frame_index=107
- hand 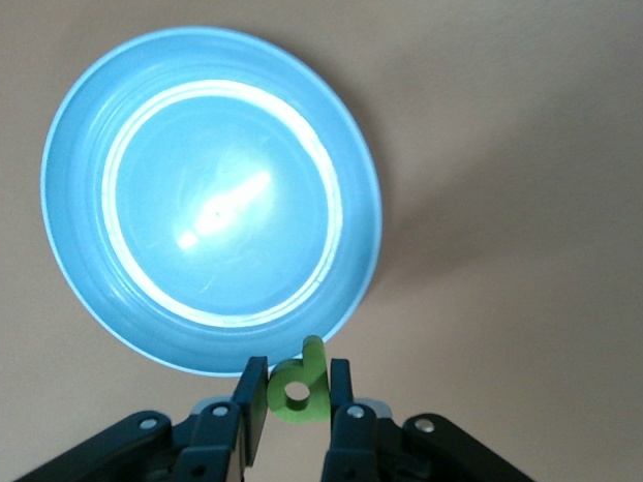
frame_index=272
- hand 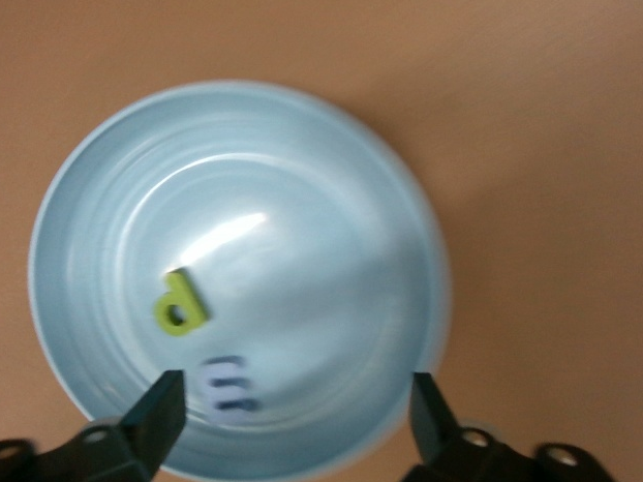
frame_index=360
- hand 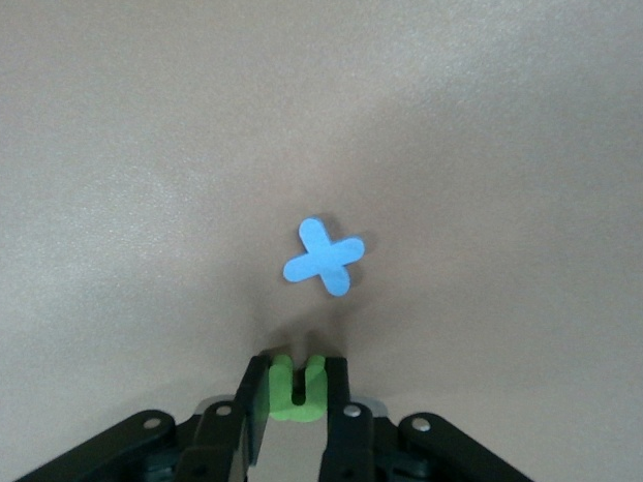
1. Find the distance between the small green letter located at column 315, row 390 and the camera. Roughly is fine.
Maybe 15 cm.
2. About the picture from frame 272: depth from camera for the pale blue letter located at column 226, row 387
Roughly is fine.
The camera is 22 cm from the pale blue letter located at column 226, row 387.
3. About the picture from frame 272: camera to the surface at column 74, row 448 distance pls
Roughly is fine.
Looks like 10 cm.
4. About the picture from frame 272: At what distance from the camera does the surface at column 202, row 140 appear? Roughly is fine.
Its depth is about 20 cm.
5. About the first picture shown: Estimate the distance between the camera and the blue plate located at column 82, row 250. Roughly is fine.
Close to 25 cm.
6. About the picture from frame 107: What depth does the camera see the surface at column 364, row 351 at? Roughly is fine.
The depth is 26 cm.
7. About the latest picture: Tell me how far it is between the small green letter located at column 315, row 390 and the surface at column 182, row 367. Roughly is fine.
Straight line: 6 cm.
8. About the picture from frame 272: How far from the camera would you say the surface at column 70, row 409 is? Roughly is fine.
Close to 24 cm.
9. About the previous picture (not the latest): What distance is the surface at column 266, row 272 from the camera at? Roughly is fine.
Maybe 21 cm.
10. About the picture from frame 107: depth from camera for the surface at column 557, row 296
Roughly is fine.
About 24 cm from the camera.
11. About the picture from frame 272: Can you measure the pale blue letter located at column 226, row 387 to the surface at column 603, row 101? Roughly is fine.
My estimate is 24 cm.
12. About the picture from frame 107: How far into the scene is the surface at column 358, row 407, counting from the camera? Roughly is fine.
Somewhere near 12 cm.
